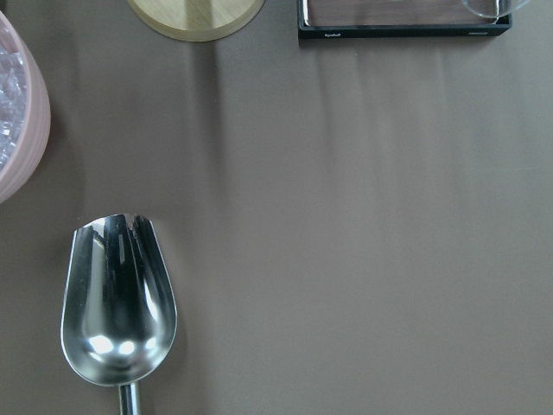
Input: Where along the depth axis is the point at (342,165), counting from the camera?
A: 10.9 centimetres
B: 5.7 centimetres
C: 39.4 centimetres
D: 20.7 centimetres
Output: C: 39.4 centimetres
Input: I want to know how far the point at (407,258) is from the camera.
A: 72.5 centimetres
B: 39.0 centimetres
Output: B: 39.0 centimetres
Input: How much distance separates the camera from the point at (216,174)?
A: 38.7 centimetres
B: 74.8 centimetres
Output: A: 38.7 centimetres
